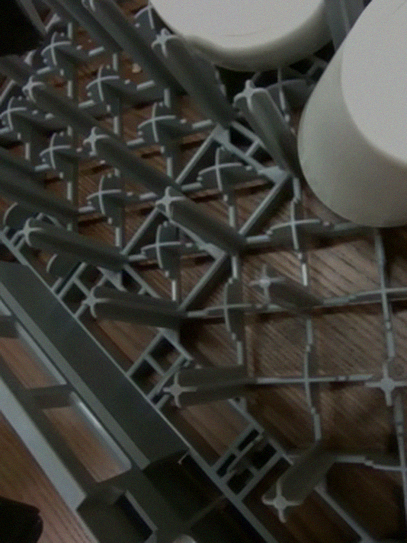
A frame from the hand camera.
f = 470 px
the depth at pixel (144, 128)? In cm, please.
27.8 centimetres

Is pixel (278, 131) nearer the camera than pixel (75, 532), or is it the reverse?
pixel (278, 131)

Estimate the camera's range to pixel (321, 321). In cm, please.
24.8 centimetres

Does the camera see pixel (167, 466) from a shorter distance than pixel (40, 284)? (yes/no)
yes

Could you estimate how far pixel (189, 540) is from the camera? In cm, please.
19.2 centimetres

